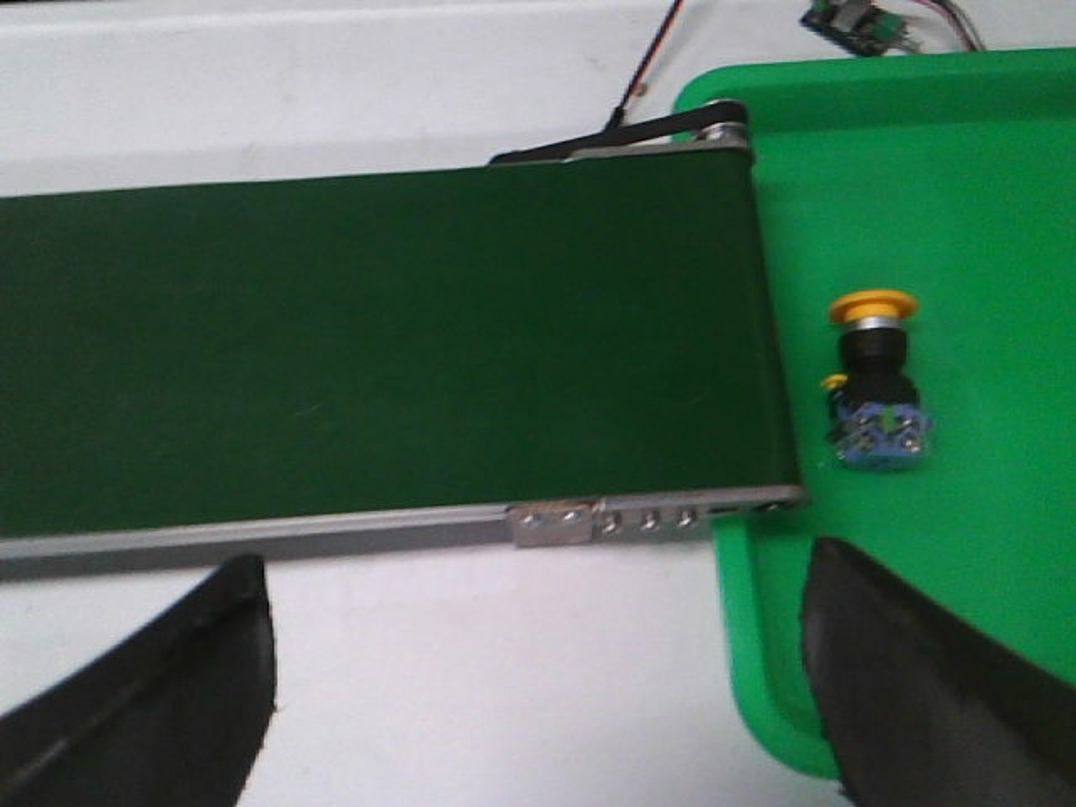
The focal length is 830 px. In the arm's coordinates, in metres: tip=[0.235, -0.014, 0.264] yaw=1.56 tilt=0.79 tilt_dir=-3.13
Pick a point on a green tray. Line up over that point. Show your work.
Green tray: pixel (917, 175)
Going straight down, the gripper lands at: (568, 713)
Gap right in the picture ≈ 0.188 m
Gap up in the picture ≈ 0.256 m
Picture right, in the arm's axes = (cos(yaw), sin(yaw)) = (cos(1.56), sin(1.56)) = (0.011, 1.000)
Picture up, in the arm's axes = (-sin(yaw), cos(yaw)) = (-1.000, 0.011)
Move = gap right × picture right + gap up × picture up = 0.188 × (0.011, 1.000) + 0.256 × (-1.000, 0.011) = (-0.254, 0.191) m
Goal = tip + move = (0.235, -0.014) + (-0.254, 0.191) = (-0.019, 0.177) m
Length of the move = √((-0.254)² + 0.191²) = 0.318 m
Already lined up (within 0.02 m)? 0.318 ≥ 0.02, so no
